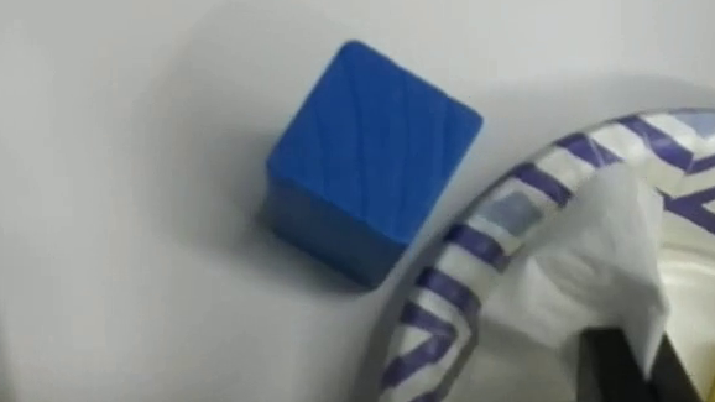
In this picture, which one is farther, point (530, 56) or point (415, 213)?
point (530, 56)

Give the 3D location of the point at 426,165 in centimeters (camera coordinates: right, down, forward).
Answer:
(1.3, -0.7, 16.9)

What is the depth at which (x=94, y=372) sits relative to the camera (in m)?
0.220

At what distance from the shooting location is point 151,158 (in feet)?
0.760

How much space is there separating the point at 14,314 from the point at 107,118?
52 mm

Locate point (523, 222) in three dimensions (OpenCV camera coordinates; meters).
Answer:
(0.037, 0.005, 0.198)

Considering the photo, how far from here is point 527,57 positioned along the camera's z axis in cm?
24.5

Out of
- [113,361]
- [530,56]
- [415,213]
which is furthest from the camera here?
[530,56]

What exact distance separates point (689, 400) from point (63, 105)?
16.6cm

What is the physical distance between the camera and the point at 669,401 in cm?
13.3

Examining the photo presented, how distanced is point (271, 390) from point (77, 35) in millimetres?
100

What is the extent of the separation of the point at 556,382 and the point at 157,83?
0.126m

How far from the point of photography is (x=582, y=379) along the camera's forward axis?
154mm

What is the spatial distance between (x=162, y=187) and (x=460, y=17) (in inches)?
3.51

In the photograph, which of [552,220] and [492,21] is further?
[492,21]

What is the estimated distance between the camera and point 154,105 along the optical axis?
0.235 m

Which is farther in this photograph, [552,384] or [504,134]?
[504,134]

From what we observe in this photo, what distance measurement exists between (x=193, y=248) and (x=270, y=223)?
0.064 ft

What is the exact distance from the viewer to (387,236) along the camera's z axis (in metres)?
0.166

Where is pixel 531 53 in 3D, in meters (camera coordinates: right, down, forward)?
(0.047, -0.039, 0.245)

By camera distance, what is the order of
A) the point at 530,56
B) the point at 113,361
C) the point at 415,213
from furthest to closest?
1. the point at 530,56
2. the point at 113,361
3. the point at 415,213

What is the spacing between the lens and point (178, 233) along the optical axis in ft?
0.748

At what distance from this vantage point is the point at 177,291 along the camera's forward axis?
0.225 metres
